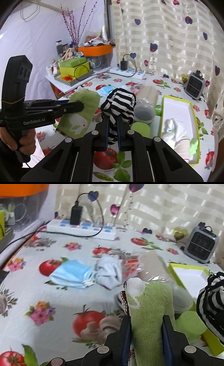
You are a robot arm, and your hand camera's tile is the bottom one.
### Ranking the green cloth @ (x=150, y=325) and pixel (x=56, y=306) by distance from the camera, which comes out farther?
Pixel (x=56, y=306) is the more distant one.

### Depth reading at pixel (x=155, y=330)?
That's 9.8 centimetres.

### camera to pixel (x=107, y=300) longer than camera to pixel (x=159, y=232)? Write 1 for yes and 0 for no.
0

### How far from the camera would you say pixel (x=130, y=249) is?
51.1 centimetres or so.

